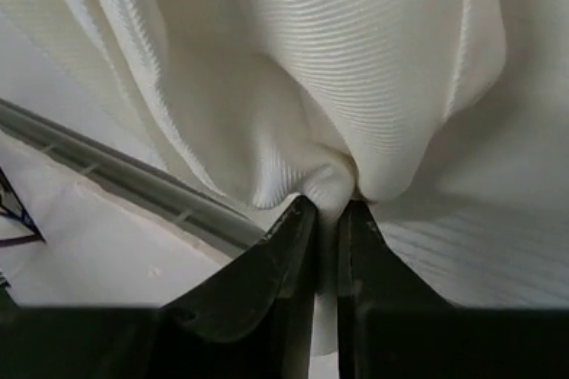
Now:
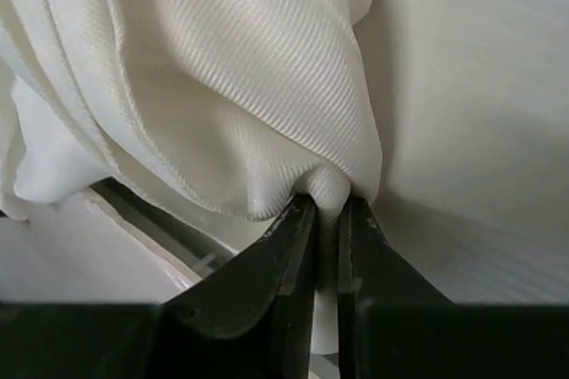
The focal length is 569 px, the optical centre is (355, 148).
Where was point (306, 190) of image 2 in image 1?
moved
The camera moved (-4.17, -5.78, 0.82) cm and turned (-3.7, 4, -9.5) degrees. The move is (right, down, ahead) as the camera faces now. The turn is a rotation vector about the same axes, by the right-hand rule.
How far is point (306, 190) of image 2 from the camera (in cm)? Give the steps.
Match in image 1: it moved, so can't triangulate
Estimated depth ≈ 13.8 cm
